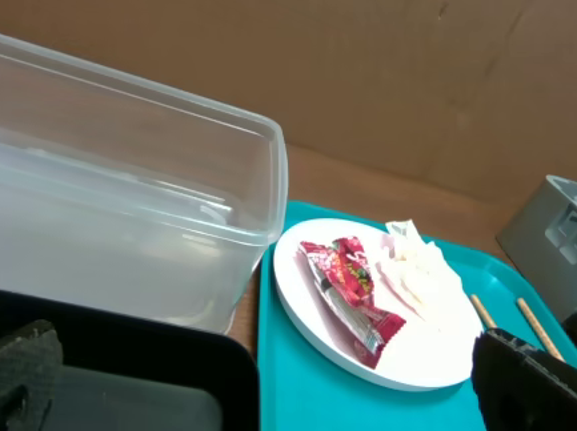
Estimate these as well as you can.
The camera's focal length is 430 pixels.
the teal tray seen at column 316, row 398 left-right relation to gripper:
right
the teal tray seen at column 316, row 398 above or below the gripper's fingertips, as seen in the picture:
below
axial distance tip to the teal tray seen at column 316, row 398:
4.8 inches
